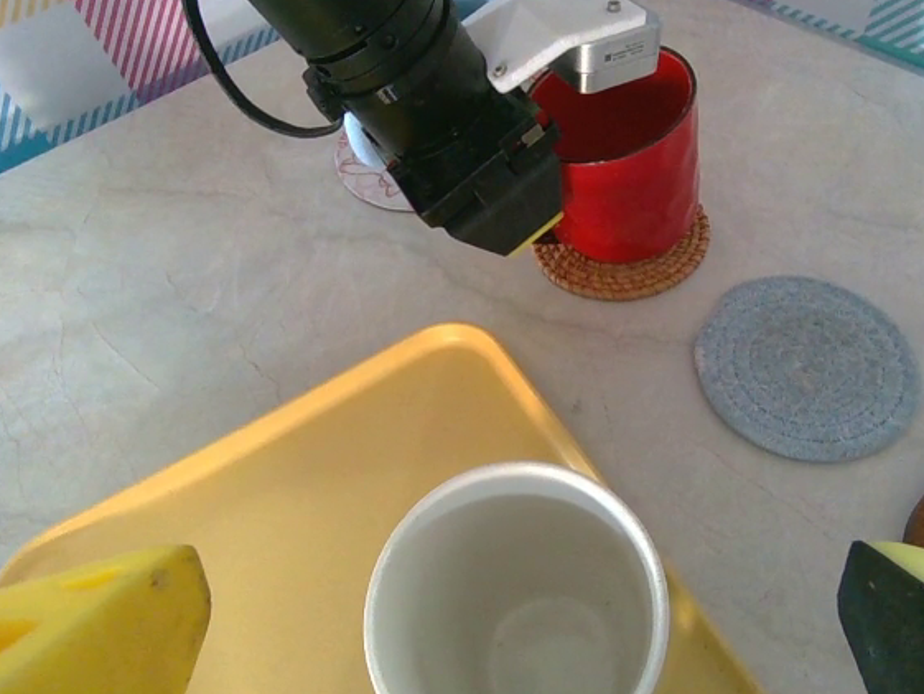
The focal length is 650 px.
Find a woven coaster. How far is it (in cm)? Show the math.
Position in the image: (590, 277)
Endpoints: (548, 279), (706, 246)
Size in pixels = sqrt((706 - 548)**2 + (279 - 246)**2) = 161 px
Actual size ~ 9.4 cm
Depth = focal length * actual size / size in pixels = 650 * 9.4 / 161 = 38.0 cm
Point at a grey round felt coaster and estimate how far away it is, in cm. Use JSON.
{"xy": [806, 368], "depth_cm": 31.6}
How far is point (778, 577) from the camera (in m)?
0.27
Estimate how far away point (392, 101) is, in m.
0.24
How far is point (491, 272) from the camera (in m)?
0.39
